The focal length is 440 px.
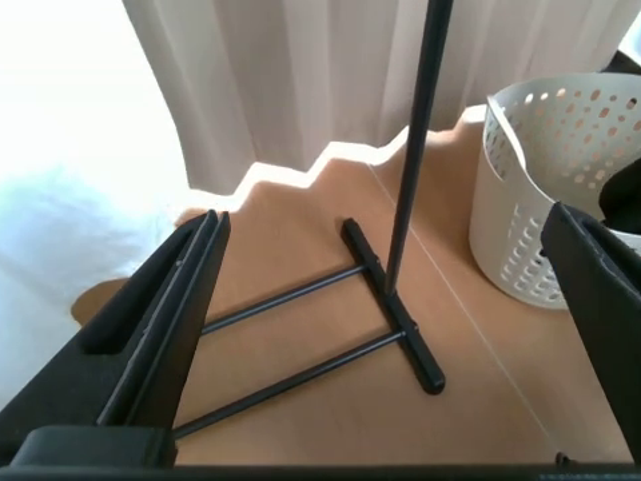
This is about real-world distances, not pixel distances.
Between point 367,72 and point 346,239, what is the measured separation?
0.359m

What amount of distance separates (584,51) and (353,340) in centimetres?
98.7

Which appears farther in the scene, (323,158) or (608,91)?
(323,158)

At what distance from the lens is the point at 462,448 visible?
0.735 m

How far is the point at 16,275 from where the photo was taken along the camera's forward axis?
1.521 feet

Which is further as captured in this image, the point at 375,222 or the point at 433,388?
the point at 375,222

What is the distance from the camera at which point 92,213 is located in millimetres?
511

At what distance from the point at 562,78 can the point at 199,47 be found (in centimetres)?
66.5

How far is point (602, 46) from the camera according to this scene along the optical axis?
1126 millimetres

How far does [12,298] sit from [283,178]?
70.5cm

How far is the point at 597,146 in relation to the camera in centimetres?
88.5

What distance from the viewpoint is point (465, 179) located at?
1069mm

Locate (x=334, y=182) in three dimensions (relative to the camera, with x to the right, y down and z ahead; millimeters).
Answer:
(35, -144, 1082)

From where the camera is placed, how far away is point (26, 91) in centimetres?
40.4

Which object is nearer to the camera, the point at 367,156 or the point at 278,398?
the point at 278,398

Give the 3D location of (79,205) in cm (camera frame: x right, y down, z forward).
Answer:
(-26.1, -3.9, 49.4)

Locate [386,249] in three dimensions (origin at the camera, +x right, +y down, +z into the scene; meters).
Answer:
(0.147, 0.019, 0.967)

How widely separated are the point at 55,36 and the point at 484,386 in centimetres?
80.0

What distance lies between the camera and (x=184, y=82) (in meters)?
0.751

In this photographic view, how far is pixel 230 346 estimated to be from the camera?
2.832 ft

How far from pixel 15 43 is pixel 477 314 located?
0.813m
